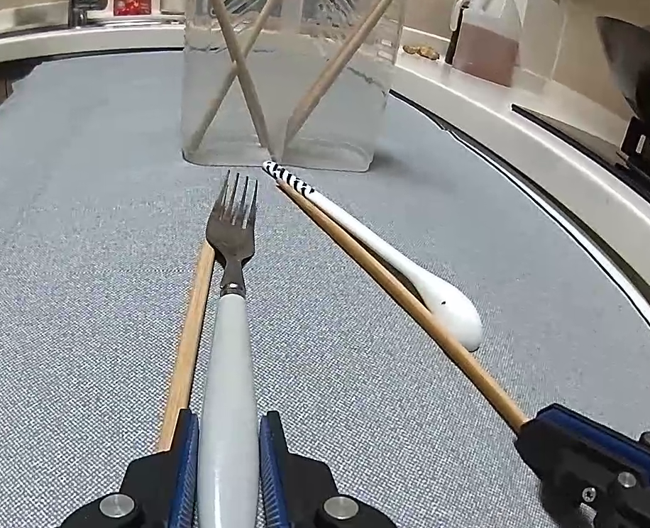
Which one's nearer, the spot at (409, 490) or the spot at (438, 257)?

spot at (409, 490)

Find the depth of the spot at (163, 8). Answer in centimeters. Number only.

102.7

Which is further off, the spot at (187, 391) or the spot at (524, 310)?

spot at (524, 310)

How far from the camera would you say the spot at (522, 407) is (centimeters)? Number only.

16.3

